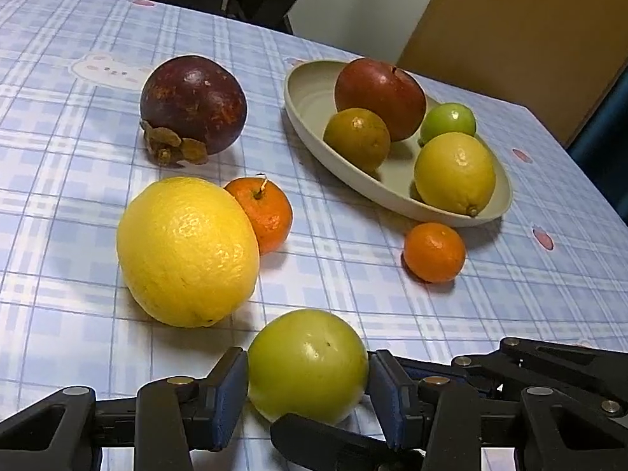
width (the tangerine near (433, 249)) (inches) = 1.5
the yellow fruit near (186, 237) breadth (inches) = 2.1
depth of the yellow fruit near (186, 237) (inches) = 6.4
